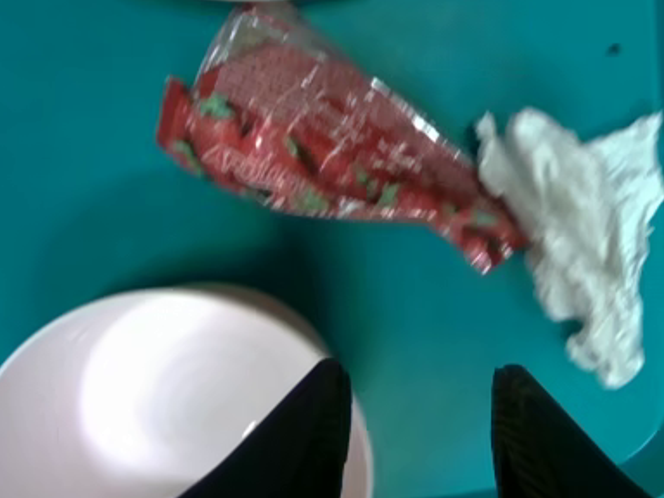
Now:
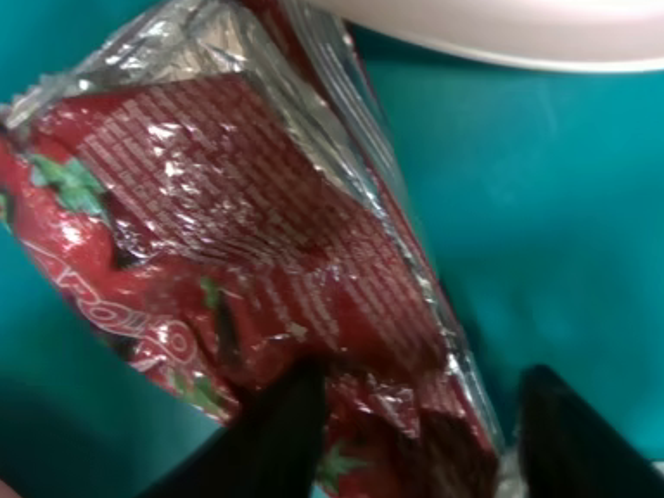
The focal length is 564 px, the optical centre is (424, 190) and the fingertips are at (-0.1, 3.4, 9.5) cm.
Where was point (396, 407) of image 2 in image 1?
[402, 157]
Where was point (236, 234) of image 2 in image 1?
[290, 101]
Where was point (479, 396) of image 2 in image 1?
[439, 136]
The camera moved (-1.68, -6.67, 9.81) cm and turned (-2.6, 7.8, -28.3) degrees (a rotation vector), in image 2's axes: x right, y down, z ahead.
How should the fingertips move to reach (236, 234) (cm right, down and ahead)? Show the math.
In image 1: (290, 101)
Lens distortion: small
Corrected for the turn = (290, 101) rotated by (2.6, -7.8, 28.3) degrees = (276, -3)
Disparity in y = -3 - 234 = -237 px
Pixels from centre = -3 - 190 = -193 px
Depth = (focal length × move down - pixels from centre × move ahead) / disparity = (564 × (-6.67) - (-193) × 9.81) / (-237) = (-3761.88 - (-1893.33)) / (-237) = -1868.55 / (-237) = 7.9 cm
Right of the camera = (x - centre x) × depth / focal length = (236 - 424) × 7.9 / 564 = -2.6 cm
Down from the camera = (y - centre y) × depth / focal length = (234 - 190) × 7.9 / 564 = 0.6 cm
From the fingertips = (right, down, depth) - fingertips = (-2.6, 0.6, 7.9) - (-0.1, 3.4, 9.5) = (-2.5, -2.8, -1.6) cm
Between the fingers? no
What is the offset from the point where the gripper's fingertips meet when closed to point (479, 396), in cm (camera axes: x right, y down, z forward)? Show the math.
In image 1: (439, 136)
Lens distortion: small
Corrected for the turn = (439, 136) rotated by (2.6, -7.8, 28.3) degrees = (395, 106)
Disparity in y = 106 - 396 = -290 px
Pixels from centre = 106 - 190 = -84 px
Depth = (focal length × move down - pixels from centre × move ahead) / disparity = (564 × (-6.67) - (-84) × 9.81) / (-290) = (-3761.88 - (-824.04)) / (-290) = -2937.84 / (-290) = 10.1 cm
Right of the camera = (x - centre x) × depth / focal length = (479 - 424) × 10.1 / 564 = 1.0 cm
Down from the camera = (y - centre y) × depth / focal length = (396 - 190) × 10.1 / 564 = 3.7 cm
From the fingertips = (right, down, depth) - fingertips = (1.0, 3.7, 10.1) - (-0.1, 3.4, 9.5) = (1.1, 0.3, 0.6) cm
Between the fingers? yes
